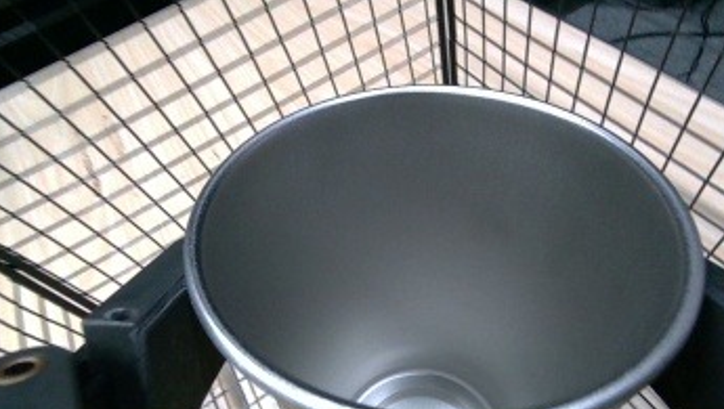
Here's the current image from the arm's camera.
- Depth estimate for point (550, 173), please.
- The z-distance from the camera to point (550, 173) is 94 millimetres.
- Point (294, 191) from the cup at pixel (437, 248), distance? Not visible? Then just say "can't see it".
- The straight-line distance between point (294, 191) and the cup at pixel (437, 248) is 47 millimetres.
